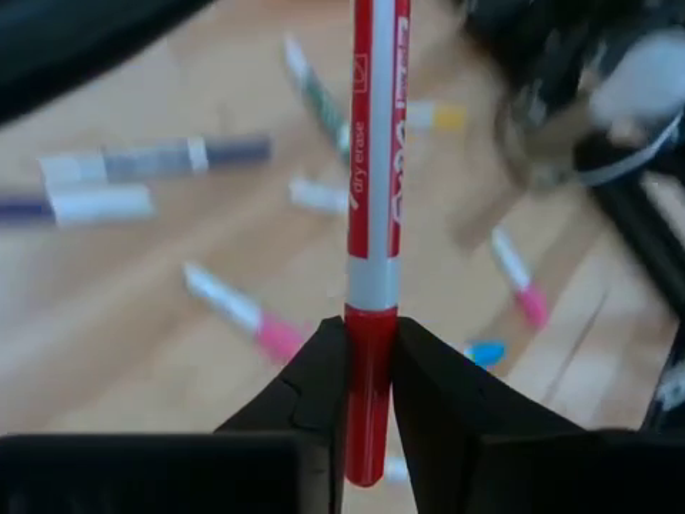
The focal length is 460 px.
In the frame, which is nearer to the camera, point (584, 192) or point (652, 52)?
point (652, 52)

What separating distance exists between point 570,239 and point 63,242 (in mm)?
436

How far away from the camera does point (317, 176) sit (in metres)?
0.333

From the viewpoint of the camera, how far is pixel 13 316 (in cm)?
21.7

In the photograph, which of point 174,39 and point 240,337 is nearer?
point 240,337

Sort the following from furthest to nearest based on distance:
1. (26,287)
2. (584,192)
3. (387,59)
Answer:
1. (584,192)
2. (26,287)
3. (387,59)

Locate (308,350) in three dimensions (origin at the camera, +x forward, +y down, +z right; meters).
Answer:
(0.086, 0.017, -0.006)

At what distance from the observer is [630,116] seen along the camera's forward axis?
38.7 centimetres

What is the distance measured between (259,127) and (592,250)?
0.362 m

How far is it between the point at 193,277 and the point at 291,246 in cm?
7.0

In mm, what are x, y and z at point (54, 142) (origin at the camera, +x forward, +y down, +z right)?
(250, -64, -159)

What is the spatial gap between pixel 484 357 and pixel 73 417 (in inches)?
10.57

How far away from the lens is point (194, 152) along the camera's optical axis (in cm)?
29.0

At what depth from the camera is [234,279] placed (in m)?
0.278

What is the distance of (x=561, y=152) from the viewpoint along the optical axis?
0.446 meters

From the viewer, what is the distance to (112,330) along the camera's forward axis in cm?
23.7

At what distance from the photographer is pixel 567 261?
1.476ft

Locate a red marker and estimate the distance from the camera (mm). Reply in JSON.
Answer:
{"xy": [376, 214], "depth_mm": 90}
